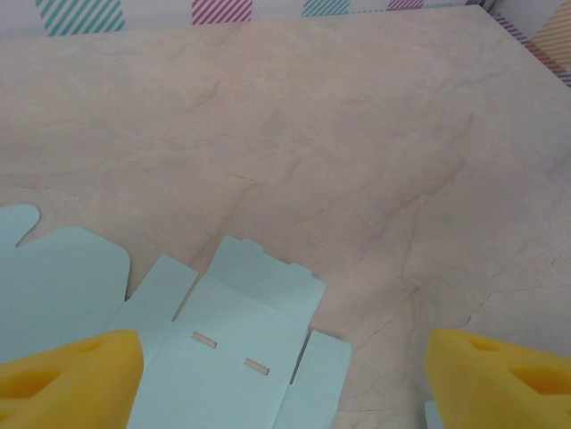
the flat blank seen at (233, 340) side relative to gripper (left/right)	left
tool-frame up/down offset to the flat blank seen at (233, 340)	13.5 cm down
